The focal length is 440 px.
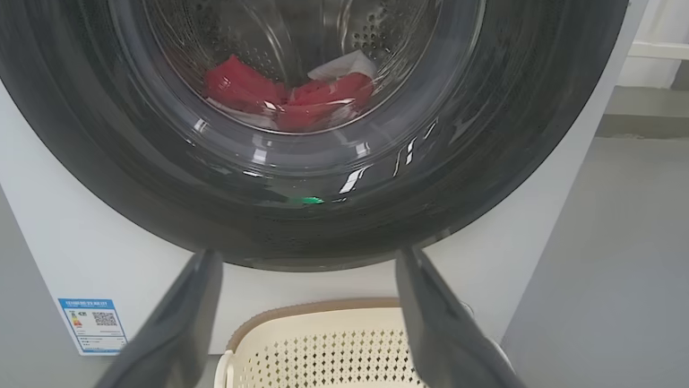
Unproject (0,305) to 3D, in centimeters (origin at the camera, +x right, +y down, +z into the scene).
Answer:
(-55.9, 18.2, 66.3)

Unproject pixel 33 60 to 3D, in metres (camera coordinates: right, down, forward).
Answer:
(-0.241, -0.104, 0.317)

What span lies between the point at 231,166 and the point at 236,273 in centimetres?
15.1

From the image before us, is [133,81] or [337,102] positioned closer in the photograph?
[133,81]

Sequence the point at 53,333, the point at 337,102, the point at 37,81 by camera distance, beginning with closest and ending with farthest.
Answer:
1. the point at 37,81
2. the point at 337,102
3. the point at 53,333

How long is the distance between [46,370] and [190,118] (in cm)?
45.8

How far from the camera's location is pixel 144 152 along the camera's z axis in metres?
0.382

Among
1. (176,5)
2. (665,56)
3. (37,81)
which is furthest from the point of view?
(665,56)

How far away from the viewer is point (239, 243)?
17.14 inches

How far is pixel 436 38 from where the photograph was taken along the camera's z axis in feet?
1.326

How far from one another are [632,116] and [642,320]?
30.30 inches

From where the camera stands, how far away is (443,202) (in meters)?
0.415

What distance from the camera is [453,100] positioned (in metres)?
0.388

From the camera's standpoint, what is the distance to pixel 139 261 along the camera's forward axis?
49.1 cm

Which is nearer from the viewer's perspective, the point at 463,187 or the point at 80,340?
the point at 463,187

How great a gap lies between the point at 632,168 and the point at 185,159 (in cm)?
111.7

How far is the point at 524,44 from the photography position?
34.6 cm

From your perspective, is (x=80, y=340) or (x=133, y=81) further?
(x=80, y=340)

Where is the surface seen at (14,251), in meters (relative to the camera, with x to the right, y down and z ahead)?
(-0.604, 0.106, 0.751)

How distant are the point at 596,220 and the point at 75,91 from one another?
3.162ft

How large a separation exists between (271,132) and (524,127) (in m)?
0.256

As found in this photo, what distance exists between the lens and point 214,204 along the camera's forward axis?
0.413 metres

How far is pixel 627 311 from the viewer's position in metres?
0.754
